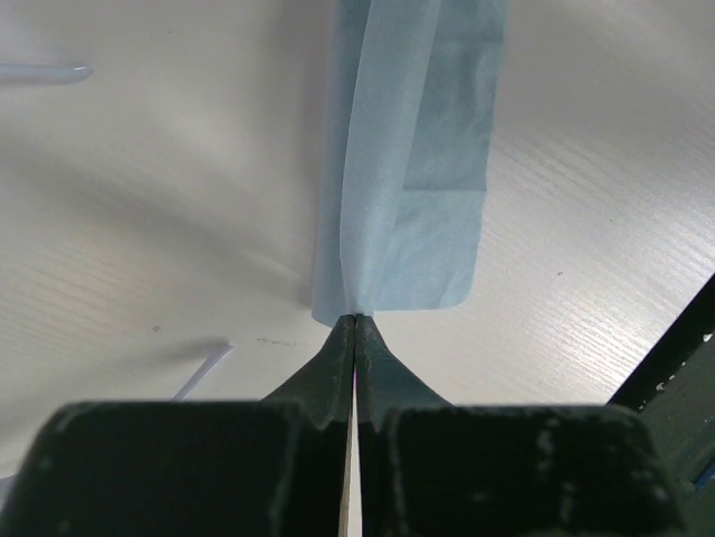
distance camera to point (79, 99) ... 15.5 centimeters
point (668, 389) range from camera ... 21.5 centimeters
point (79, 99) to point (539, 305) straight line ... 20.2 centimeters
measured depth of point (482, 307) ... 19.5 centimeters
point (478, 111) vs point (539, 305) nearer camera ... point (478, 111)
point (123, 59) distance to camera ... 15.3 centimeters
